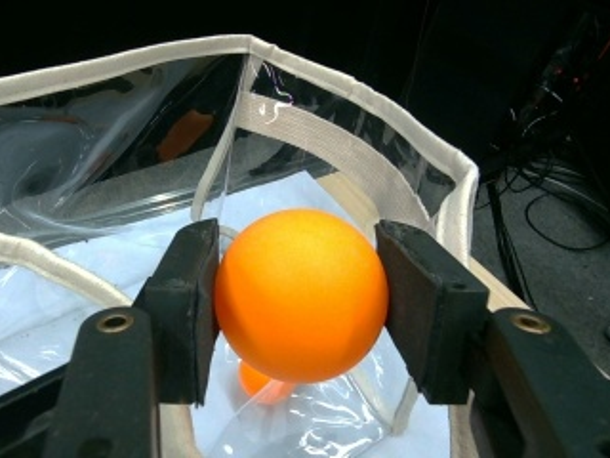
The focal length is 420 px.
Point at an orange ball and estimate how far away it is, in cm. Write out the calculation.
Pixel: (300, 281)
Endpoints: (262, 218), (340, 373)
Apparent span = √((340 - 262)² + (373 - 218)²) = 174 px
Physical span ≈ 3.9 cm
Distance = focal length × physical span / apparent span = 420 × 3.9 / 174 = 9.4 cm
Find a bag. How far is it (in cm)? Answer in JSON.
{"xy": [40, 172], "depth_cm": 22.7}
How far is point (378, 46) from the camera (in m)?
1.24
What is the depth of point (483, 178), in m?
1.48
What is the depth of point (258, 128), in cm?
29.1
